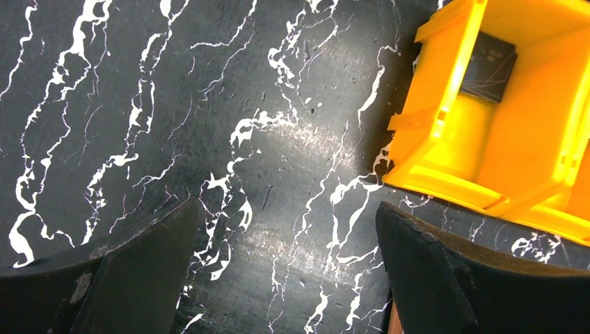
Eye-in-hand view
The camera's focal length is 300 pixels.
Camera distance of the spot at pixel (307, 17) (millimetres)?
273

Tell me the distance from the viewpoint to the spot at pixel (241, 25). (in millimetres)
264

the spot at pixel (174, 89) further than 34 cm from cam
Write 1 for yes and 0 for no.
0

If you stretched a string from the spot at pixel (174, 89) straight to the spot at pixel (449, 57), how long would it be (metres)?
0.222

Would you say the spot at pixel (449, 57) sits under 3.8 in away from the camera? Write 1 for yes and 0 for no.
0

